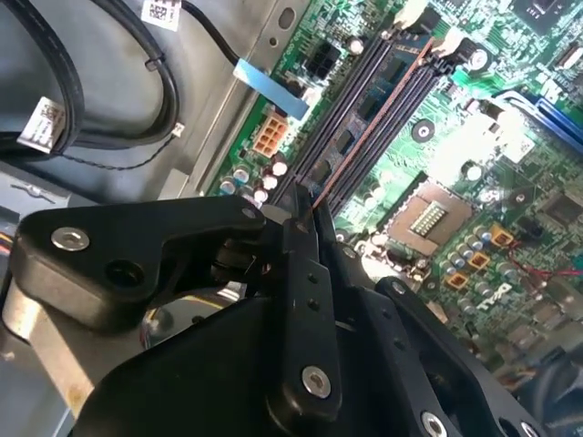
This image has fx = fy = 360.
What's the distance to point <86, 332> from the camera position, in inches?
2.5 in.

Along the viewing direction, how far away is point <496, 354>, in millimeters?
252 mm.

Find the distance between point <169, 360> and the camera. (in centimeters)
6.2 cm.

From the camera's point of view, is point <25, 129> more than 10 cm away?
Yes.

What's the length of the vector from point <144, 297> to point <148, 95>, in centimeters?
14.9 cm.

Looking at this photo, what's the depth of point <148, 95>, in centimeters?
18.4 cm.

